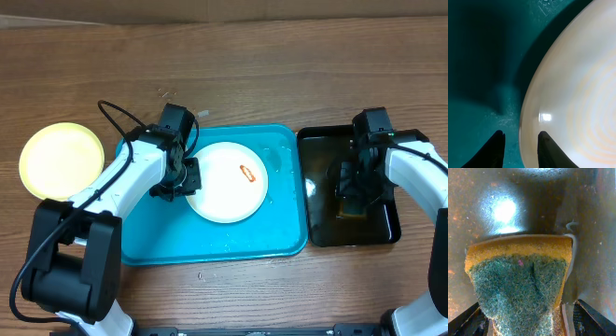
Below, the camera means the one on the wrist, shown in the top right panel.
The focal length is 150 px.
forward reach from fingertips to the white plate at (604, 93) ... 0.018 m
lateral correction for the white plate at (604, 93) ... right
